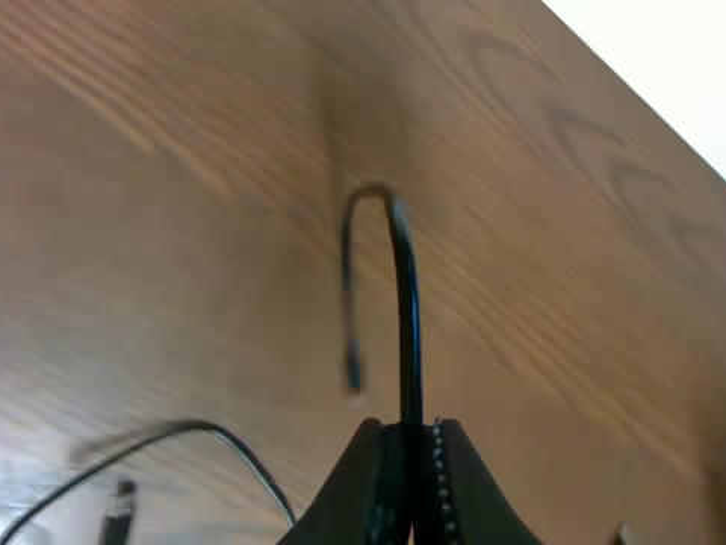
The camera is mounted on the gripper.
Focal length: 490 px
<question>does the surface at (x=462, y=365) sit further than 20 cm away from the lens
(Y/N)</question>
<answer>Y</answer>
<question>The surface at (x=383, y=518) is it farther from camera than the surface at (x=722, y=421)? (Y/N)</question>
<answer>N</answer>
<question>the camera and the surface at (x=537, y=501) less than 58 cm apart? (Y/N)</question>
<answer>Y</answer>
<question>Could you check if the surface at (x=52, y=302) is closer to the camera than 70 cm? (Y/N)</question>
<answer>Y</answer>
<question>Estimate depth: the surface at (x=685, y=353).</question>
<answer>~50.4 cm</answer>
<question>Check: the surface at (x=437, y=218) nearer than 60 cm to camera? (Y/N)</question>
<answer>Y</answer>
